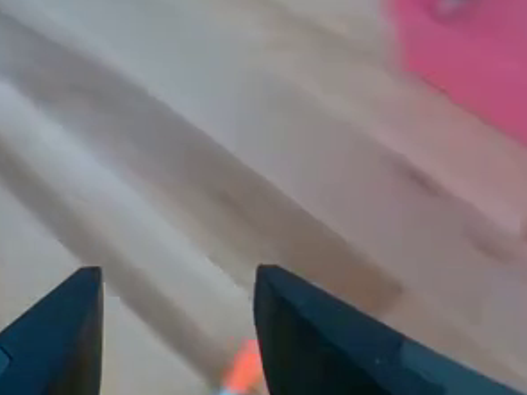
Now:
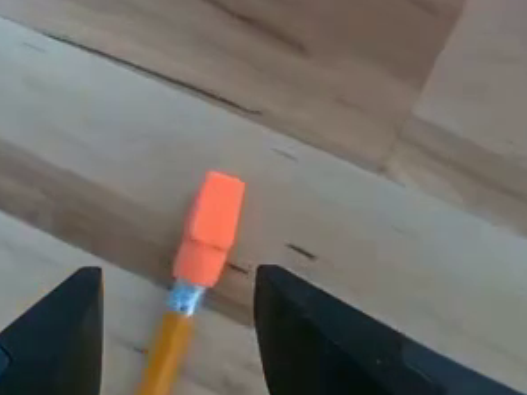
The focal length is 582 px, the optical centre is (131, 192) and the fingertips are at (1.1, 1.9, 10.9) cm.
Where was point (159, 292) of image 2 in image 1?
[211, 393]
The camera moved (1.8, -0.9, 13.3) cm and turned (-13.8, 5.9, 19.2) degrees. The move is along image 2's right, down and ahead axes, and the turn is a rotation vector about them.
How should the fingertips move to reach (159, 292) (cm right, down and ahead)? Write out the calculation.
Match in image 1: (211, 393)
Lens distortion: small
Without the rotation = (211, 393) rotated by (13.8, -5.9, -19.2) degrees = (185, 221)
Shift in y = 221 − 292 = -71 px
Pixels from centre = 221 − 192 = 29 px
Depth = (focal length × move down − pixels from centre × move ahead) / shift = (582 × (-0.9) − 29 × 13.3) / (-71) = (-523.8 − 385.7) / (-71) = -909.5 / (-71) = 12.8 cm
Right of the camera = (x − centre x) × depth / focal length = (159 − 131) × 12.8 / 582 = 0.6 cm
Down from the camera = (y − centre y) × depth / focal length = (292 − 192) × 12.8 / 582 = 2.2 cm
From the fingertips = (right, down, depth) − fingertips = (0.6, 2.2, 12.8) − (1.1, 1.9, 10.9) = (-0.5, 0.3, 1.9) cm
Between the fingers? no
